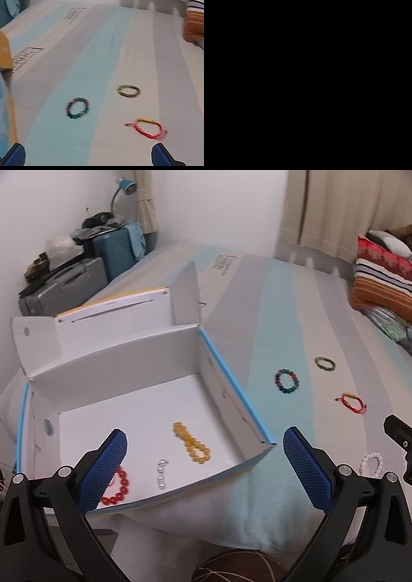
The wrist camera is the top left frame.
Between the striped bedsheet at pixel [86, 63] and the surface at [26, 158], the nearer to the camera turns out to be the surface at [26, 158].
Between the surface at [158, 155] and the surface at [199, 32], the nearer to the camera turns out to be the surface at [158, 155].
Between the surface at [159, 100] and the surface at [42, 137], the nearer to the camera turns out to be the surface at [42, 137].
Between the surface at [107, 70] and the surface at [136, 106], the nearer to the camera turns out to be the surface at [136, 106].
